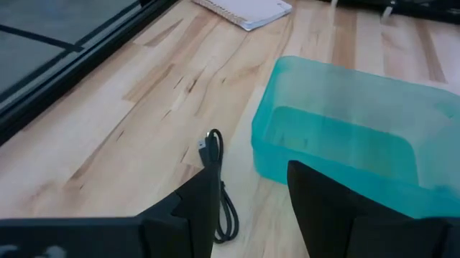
Q: Ignoring left-right and up-down, how far ahead of the fingers along the gripper's axis is the translucent teal tray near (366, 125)? Tell me briefly.
A: Estimated 6.8 inches.
Q: left or right of the gripper, the translucent teal tray? Tell me briefly.
A: right
